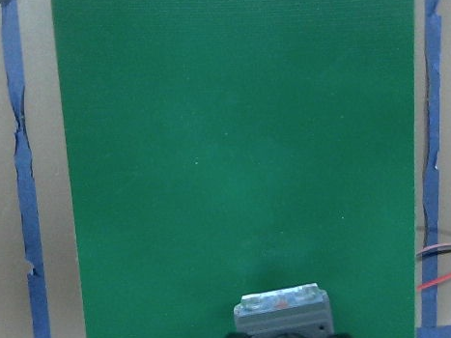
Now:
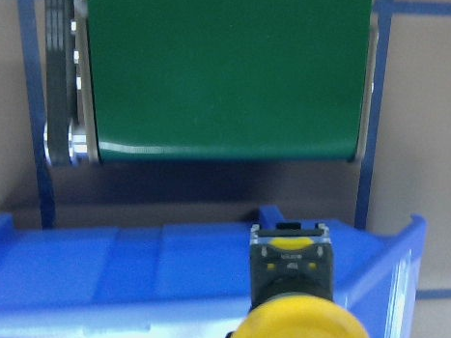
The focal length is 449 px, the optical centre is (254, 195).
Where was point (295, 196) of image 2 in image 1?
out of view
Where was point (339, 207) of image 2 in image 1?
out of view
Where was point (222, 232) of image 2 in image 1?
out of view
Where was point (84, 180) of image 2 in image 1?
out of view
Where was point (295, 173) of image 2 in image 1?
out of view
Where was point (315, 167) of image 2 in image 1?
out of view
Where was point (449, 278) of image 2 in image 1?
out of view
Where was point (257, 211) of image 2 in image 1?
out of view
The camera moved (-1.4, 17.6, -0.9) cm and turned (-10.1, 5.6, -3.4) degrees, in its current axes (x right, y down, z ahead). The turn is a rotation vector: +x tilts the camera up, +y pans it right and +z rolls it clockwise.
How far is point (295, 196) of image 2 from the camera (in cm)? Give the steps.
Same point in image 1: out of view, so can't triangulate
Depth ≈ 34.7 cm
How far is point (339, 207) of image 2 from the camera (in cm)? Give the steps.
Same point in image 1: out of view, so can't triangulate
Depth ≈ 35.6 cm
